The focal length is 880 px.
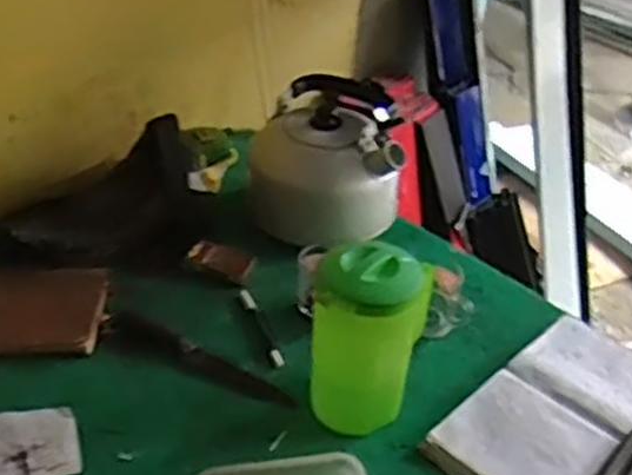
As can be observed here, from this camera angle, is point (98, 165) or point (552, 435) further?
point (98, 165)

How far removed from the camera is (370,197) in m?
1.21

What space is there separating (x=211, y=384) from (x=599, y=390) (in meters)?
0.46

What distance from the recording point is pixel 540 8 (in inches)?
49.95

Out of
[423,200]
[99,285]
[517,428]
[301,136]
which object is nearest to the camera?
[517,428]

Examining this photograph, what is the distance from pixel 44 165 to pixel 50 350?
0.33m

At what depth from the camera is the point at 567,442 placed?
962 millimetres

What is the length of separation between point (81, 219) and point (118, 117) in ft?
0.81

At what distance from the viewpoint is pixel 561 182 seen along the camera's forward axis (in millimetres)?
1450

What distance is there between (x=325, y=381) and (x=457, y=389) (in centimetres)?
18.1

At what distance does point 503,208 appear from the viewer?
1.73m

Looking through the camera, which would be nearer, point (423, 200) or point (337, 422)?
point (337, 422)

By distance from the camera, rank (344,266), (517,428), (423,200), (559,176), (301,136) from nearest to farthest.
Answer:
(344,266) < (517,428) < (301,136) < (559,176) < (423,200)

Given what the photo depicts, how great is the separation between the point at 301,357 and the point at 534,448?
11.29 inches

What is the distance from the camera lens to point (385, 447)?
955 millimetres

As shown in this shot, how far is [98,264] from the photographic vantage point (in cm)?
113.2

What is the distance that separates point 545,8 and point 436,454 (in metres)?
0.68

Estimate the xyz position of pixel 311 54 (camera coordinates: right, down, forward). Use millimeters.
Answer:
(-8, -322, 1554)

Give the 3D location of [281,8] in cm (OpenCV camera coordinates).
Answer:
(-5.7, -38.0, 146.7)

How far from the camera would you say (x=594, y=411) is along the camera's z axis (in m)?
1.00

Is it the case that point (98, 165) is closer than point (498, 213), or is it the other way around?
point (98, 165)

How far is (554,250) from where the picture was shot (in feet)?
4.77

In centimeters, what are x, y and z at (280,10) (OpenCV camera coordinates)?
(-5.9, -37.7, 146.5)
